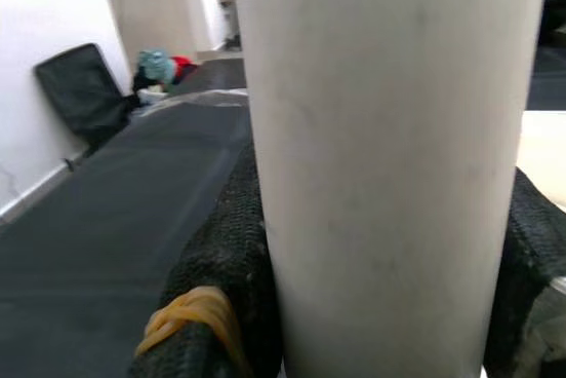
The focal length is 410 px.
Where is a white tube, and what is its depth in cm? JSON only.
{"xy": [391, 7], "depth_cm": 5.1}
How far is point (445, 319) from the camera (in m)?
0.056
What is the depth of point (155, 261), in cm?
27.3
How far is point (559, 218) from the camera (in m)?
0.063
